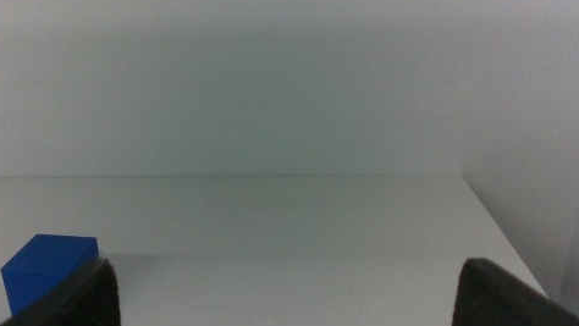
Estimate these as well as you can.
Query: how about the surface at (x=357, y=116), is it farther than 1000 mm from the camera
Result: no
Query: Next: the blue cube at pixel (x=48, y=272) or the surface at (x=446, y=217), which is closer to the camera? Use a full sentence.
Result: In the comparison between the blue cube at pixel (x=48, y=272) and the surface at (x=446, y=217), the closer to the camera is the blue cube at pixel (x=48, y=272).
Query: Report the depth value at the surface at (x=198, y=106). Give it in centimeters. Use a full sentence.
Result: The depth of the surface at (x=198, y=106) is 62.9 cm.
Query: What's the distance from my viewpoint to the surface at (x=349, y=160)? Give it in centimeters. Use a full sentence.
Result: From the viewpoint of this photo, the surface at (x=349, y=160) is 66.0 cm away.
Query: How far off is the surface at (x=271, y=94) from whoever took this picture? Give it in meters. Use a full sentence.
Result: The surface at (x=271, y=94) has a depth from the camera of 0.626 m.
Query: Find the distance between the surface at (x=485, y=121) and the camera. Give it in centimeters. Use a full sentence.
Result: Measured from the camera, the surface at (x=485, y=121) is 64.6 cm away.
